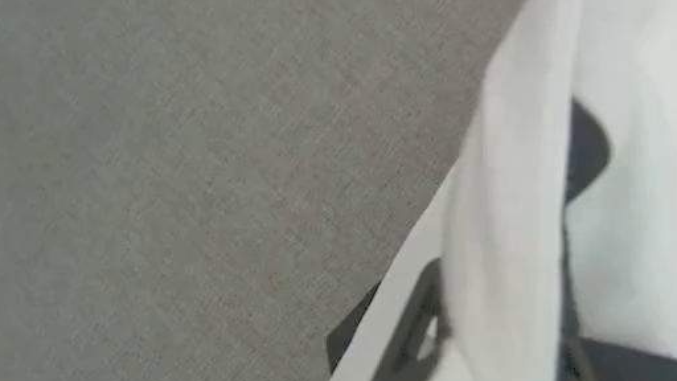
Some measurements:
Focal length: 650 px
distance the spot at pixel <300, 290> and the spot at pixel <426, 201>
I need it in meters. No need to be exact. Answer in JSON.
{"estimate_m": 0.05}
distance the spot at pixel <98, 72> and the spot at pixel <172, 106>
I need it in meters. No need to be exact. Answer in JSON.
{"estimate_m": 0.04}
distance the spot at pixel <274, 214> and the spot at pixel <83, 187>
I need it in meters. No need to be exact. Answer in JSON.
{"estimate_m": 0.08}
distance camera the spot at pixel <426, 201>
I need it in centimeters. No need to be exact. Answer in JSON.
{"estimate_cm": 21}
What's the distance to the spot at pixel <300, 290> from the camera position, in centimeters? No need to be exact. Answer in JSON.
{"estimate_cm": 22}
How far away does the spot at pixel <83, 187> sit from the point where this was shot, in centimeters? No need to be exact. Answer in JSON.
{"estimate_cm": 26}
